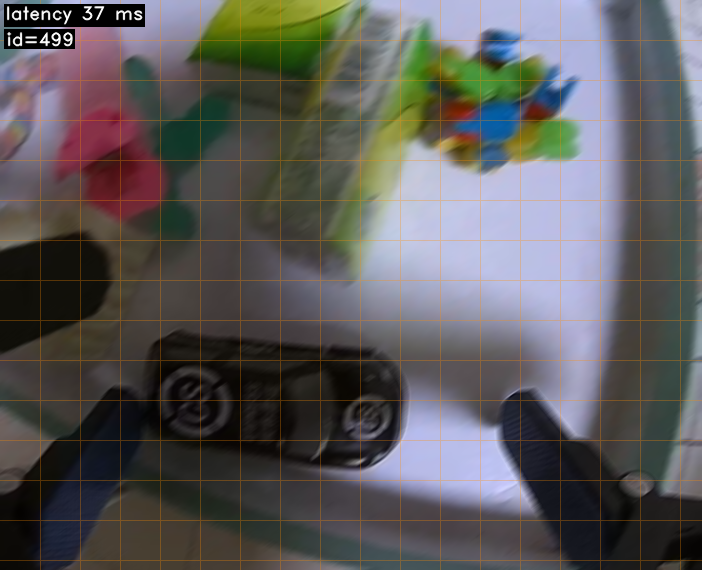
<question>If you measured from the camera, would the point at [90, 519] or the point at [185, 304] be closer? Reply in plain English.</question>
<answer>Between the point at [90, 519] and the point at [185, 304], the one closer to the camera is the point at [90, 519].</answer>
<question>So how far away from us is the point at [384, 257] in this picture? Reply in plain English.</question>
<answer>The point at [384, 257] sits 11.1 cm from the camera.</answer>
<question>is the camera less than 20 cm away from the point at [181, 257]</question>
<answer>yes</answer>
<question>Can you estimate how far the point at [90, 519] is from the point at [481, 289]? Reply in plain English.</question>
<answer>Going straight from the point at [481, 289] to the point at [90, 519] covers 10.6 cm.</answer>
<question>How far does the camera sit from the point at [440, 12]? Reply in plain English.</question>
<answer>From where the picture was taken, the point at [440, 12] is about 12.2 cm away.</answer>
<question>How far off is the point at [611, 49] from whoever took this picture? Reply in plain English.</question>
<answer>From the lens, the point at [611, 49] is about 12.0 cm away.</answer>
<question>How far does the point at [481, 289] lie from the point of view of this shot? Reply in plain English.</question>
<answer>From where the picture was taken, the point at [481, 289] is about 11.0 cm away.</answer>
